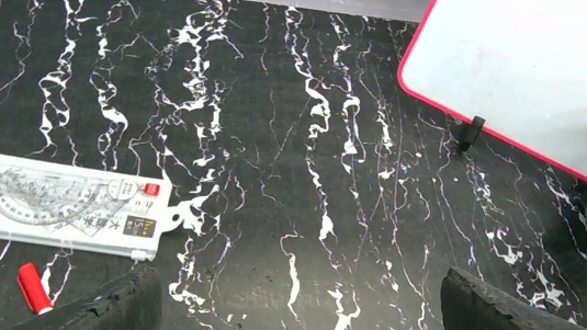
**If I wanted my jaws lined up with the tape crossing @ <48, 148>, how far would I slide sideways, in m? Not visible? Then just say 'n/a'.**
n/a

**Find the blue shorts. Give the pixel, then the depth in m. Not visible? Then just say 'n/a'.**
n/a

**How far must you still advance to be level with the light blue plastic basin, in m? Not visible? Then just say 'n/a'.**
n/a

